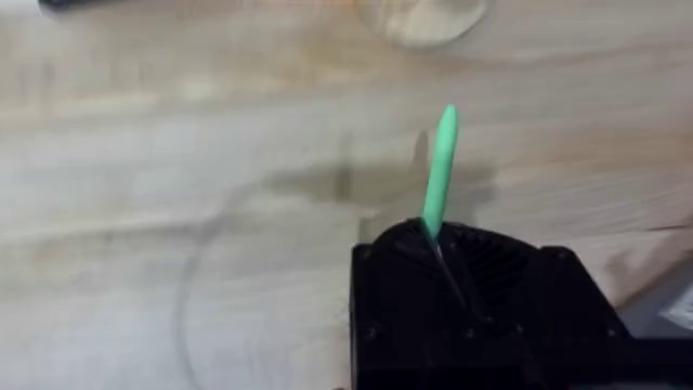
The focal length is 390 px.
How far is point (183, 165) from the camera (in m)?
0.312
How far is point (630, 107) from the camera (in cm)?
30.0
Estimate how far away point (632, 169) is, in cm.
29.8
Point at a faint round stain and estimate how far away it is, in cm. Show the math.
Location: (428, 16)
Opposite edges: (367, 24), (475, 24)
Apparent size = 475 − 367 = 108 px
True size ≈ 8.2 cm
Distance from the camera = focal length × true size ÷ apparent size = 390 × 8.2 ÷ 108 = 29.6 cm
